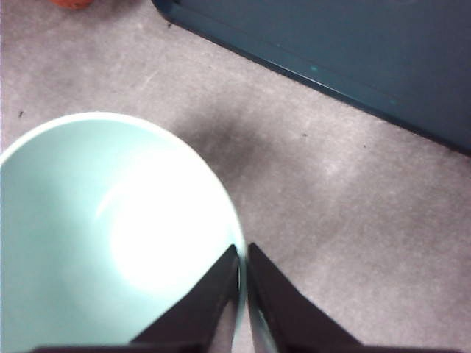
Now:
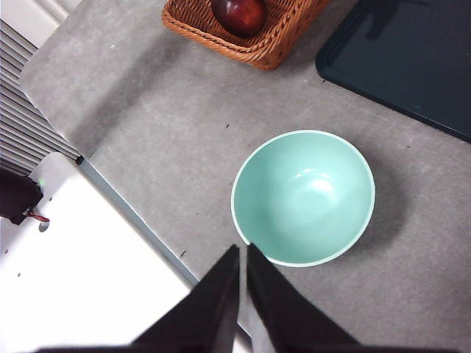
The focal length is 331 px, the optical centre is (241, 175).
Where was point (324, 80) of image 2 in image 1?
[169, 24]
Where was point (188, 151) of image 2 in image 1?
out of view
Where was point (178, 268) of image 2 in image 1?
out of view
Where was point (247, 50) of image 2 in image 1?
out of view
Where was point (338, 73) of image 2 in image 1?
[190, 10]
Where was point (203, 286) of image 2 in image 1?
on the gripper
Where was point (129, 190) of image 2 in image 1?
out of view
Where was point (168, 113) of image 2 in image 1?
out of view
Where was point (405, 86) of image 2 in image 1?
[293, 32]
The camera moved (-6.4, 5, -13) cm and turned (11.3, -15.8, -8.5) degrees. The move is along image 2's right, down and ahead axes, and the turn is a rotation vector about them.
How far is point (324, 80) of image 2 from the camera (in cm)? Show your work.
Match in image 1: (169, 24)
Lens distortion: small
Without the rotation = (169, 24) rotated by (-11.3, 15.8, 8.5) degrees = (280, 97)
Shift in x = 280 - 324 = -44 px
Pixels from centre = 280 - 241 = 39 px
Depth = (focal length · move right - pixels from centre · move ahead) / shift = (331 · (-6.4) - 39 · (-13)) / (-44) = (-2118.4 - (-507)) / (-44) = -1611.4 / (-44) = 36.6 cm
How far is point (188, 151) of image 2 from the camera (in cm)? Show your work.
Match in image 1: out of view, so can't triangulate
Depth by eye ≈ 41.1 cm
